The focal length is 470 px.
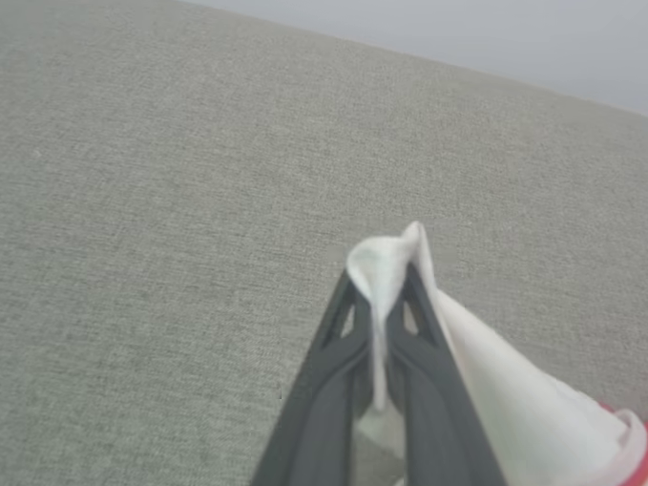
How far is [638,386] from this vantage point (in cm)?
19.7

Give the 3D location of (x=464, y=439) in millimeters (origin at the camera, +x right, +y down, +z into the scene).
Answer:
(19, 27, 62)

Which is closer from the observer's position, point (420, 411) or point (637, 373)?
point (420, 411)

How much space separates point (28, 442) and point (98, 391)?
0.081 ft

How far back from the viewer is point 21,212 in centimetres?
23.1

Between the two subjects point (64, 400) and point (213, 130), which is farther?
point (213, 130)

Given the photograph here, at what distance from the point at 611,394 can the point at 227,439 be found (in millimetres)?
164

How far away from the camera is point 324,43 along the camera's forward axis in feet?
1.361

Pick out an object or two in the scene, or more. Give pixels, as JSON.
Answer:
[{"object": "white sleeve", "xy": [498, 396]}]

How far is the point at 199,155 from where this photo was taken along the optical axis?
27.0 cm

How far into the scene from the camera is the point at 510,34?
564 mm

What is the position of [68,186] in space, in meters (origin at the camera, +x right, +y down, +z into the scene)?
(-0.121, -0.028, 0.244)

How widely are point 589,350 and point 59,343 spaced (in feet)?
0.740

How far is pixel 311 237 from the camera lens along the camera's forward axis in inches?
9.32

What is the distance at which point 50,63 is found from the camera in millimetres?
324

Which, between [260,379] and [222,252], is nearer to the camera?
[260,379]

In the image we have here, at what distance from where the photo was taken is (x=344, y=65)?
383 millimetres

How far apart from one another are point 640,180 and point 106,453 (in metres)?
0.358
